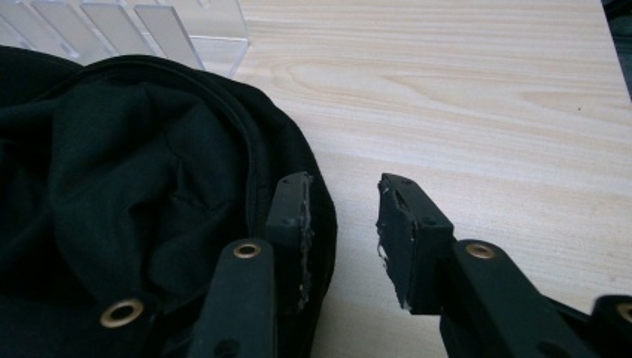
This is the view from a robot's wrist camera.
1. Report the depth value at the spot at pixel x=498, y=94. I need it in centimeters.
About 20.9 cm
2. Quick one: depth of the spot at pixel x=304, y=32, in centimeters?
About 26.7 cm
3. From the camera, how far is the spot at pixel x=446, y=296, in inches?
About 2.8 in
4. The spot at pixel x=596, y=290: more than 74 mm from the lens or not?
Yep
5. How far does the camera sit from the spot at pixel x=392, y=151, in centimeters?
About 19.5 cm
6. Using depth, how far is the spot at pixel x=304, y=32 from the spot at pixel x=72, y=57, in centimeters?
About 17.7 cm
